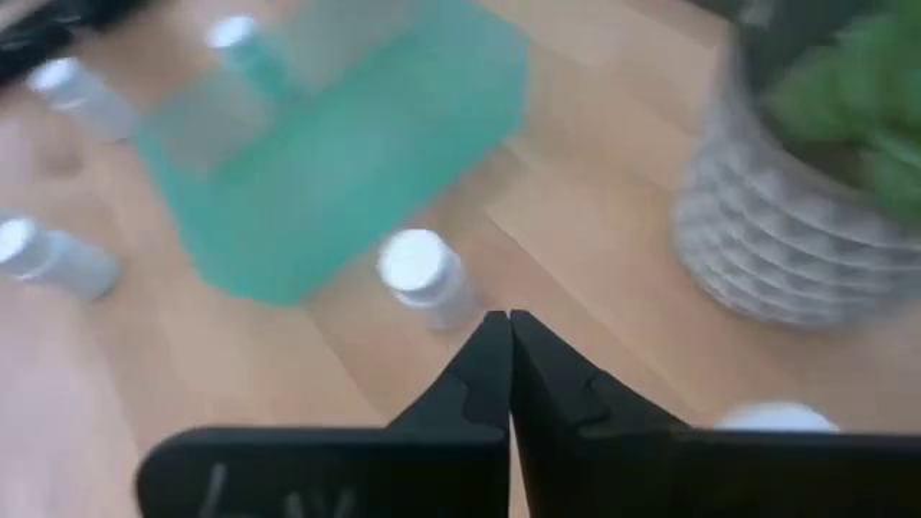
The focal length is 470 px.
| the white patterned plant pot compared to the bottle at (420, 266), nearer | white patterned plant pot |
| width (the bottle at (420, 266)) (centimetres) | 3.8 |
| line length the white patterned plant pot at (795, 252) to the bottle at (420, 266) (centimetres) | 16.5 |
